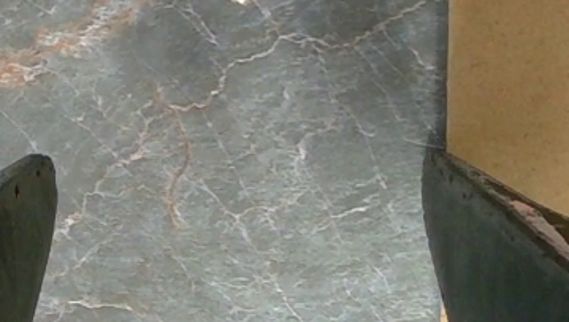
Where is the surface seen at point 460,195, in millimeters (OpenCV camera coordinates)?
(32, 6, 129)

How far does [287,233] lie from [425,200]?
41 mm

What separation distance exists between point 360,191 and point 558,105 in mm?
49

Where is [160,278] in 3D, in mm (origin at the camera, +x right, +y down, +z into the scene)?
(-37, 34, 207)

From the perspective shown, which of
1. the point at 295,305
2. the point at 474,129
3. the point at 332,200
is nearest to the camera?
the point at 474,129

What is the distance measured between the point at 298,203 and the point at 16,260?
7.2cm

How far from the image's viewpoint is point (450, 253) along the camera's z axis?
0.443 feet

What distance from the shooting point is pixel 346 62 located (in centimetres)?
14.7

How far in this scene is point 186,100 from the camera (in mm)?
167

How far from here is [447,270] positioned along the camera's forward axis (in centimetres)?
13.9

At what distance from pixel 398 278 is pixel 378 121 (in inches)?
1.76

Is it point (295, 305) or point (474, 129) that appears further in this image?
point (295, 305)

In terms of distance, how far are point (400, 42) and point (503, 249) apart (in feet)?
0.164

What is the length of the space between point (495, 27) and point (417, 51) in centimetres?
1.6

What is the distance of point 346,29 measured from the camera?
143mm

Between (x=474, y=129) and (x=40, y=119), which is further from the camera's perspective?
(x=40, y=119)

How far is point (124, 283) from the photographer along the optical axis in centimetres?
21.4

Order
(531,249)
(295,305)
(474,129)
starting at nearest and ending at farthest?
(531,249) < (474,129) < (295,305)

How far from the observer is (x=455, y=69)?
0.457 feet

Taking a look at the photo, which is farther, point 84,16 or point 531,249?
point 84,16

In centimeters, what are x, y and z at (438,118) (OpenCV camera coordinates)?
(3.2, -0.9, 14.7)

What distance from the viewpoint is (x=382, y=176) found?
6.29 inches

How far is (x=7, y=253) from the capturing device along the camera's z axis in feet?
0.385
